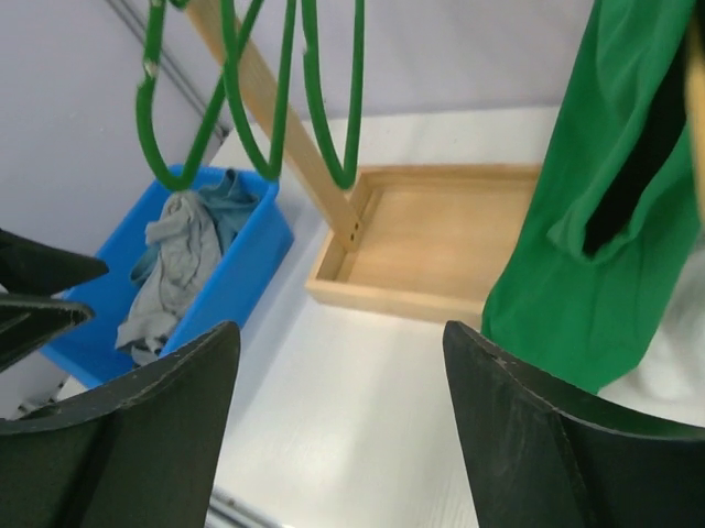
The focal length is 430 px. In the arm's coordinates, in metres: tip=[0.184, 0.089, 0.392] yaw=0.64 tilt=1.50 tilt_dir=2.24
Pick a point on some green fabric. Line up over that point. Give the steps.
Green fabric: at (574, 312)
Spot straight below the gripper: (489, 491)
Error right in the image ≈ 0.118 m
Error up in the image ≈ 0.134 m
Image right, in the arm's axes = (cos(yaw), sin(yaw)) = (cos(0.64), sin(0.64)) = (0.802, 0.597)
Image up, in the arm's axes = (-sin(yaw), cos(yaw)) = (-0.597, 0.802)
Move = error right · image right + error up · image up = 0.118 · (0.802, 0.597) + 0.134 · (-0.597, 0.802) = (0.015, 0.178) m
Goal = tip + move = (0.184, 0.089) + (0.015, 0.178) = (0.199, 0.267) m
Length of the move = √(0.015² + 0.178²) = 0.179 m
Lined up before the move (within 0.02 m)? 0.179 ≥ 0.02, so no
